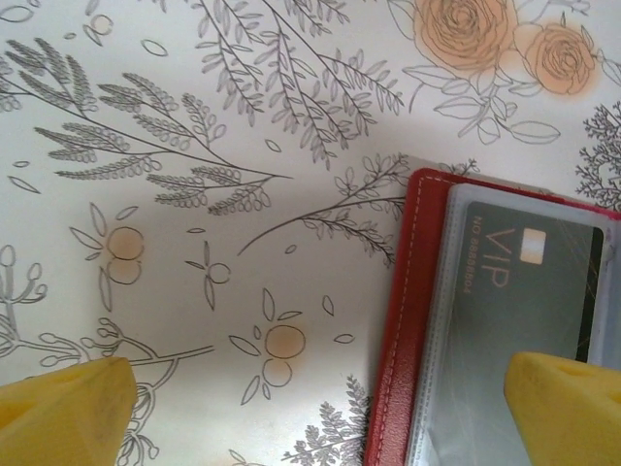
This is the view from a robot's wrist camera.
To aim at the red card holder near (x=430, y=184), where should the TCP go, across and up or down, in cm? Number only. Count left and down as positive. -3.7, -3.2
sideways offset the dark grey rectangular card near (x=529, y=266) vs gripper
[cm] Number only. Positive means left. -7.0
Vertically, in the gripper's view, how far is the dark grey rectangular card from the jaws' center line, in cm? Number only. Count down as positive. -0.8
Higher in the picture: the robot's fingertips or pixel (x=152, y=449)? the robot's fingertips
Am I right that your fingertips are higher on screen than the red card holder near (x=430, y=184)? no
